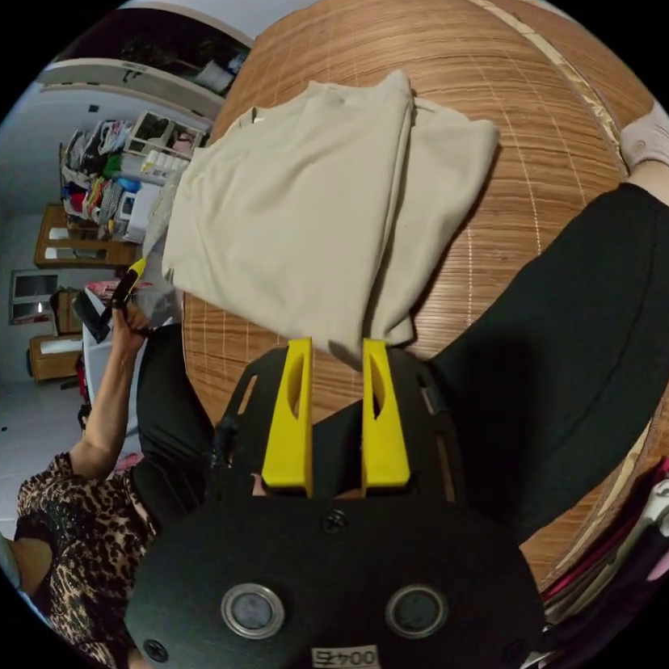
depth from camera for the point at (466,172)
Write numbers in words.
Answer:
One hundred forty-seven millimetres
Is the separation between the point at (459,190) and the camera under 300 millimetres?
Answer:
Yes
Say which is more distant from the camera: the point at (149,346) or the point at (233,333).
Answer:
The point at (149,346)
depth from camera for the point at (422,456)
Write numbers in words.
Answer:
Sixty-one millimetres
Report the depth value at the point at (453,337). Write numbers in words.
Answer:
One hundred ninety-three millimetres
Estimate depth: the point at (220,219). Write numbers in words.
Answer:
Two hundred ninety-three millimetres
